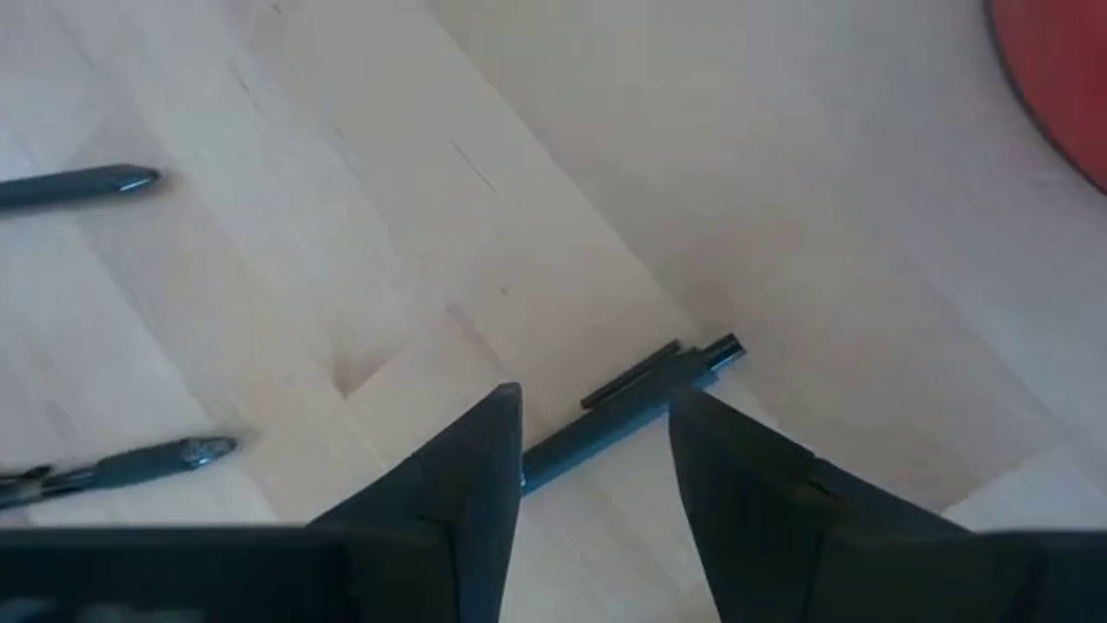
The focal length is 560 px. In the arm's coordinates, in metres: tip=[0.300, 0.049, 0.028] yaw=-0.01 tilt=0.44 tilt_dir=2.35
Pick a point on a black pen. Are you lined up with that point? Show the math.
Black pen: pixel (632, 407)
Going straight down, the gripper lands at: (640, 375)
Gap right in the image ≈ -0.002 m
Gap up in the image ≈ -0.008 m
Image right, in the arm's axes = (cos(yaw), sin(yaw)) = (cos(-0.01), sin(-0.01)) = (1.000, -0.010)
Image up, in the arm's axes = (-sin(yaw), cos(yaw)) = (0.010, 1.000)
Move = gap right × image right + gap up × image up = -0.002 × (1.000, -0.010) + (-0.008) × (0.010, 1.000) = (-0.002, -0.008) m
Goal = tip + move = (0.300, 0.049) + (-0.002, -0.008) = (0.298, 0.041) m
Length of the move = √((-0.002)² + (-0.008)²) = 0.008 m
Lined up (within 0.02 m)? 0.008 < 0.02, so yes
